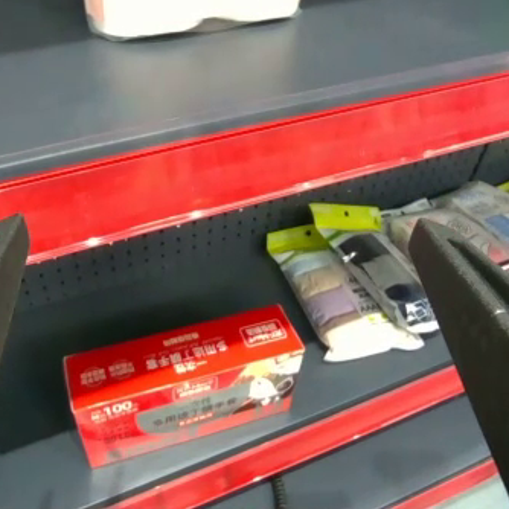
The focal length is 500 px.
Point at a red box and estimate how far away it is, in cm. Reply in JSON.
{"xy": [163, 389], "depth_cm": 49.4}
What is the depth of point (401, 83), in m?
0.281
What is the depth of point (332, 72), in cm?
29.6
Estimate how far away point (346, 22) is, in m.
0.362
